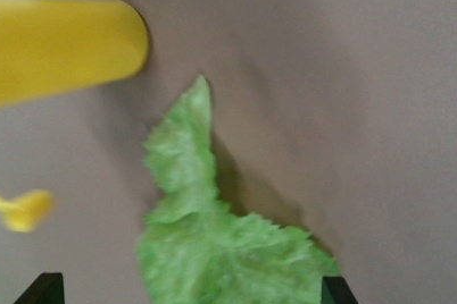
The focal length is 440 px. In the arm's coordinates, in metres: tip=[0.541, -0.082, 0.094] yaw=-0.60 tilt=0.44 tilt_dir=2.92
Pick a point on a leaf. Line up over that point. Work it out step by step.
Leaf: at (223, 261)
Where the gripper would land: (274, 187)
Gap right in the image ≈ -0.024 m
Gap up in the image ≈ -0.044 m
Image right, in the arm's axes = (cos(yaw), sin(yaw)) = (cos(-0.60), sin(-0.60)) = (0.825, -0.565)
Image up, in the arm's axes = (-sin(yaw), cos(yaw)) = (0.565, 0.825)
Move = gap right × image right + gap up × image up = -0.024 × (0.825, -0.565) + (-0.044) × (0.565, 0.825) = (-0.045, -0.023) m
New position = tip + move = (0.541, -0.082) + (-0.045, -0.023) = (0.496, -0.105) m
Distance to move = √((-0.045)² + (-0.023)²) = 0.051 m
Lined up already (within 0.02 m)? 0.051 ≥ 0.02, so no
